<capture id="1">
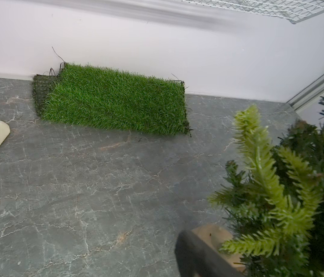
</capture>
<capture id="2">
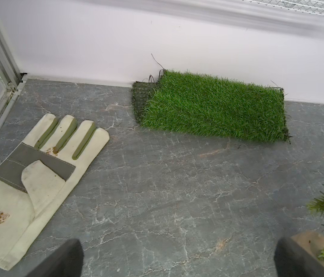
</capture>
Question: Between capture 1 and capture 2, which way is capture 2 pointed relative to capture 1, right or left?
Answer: Left

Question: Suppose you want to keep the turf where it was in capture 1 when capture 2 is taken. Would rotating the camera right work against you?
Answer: No

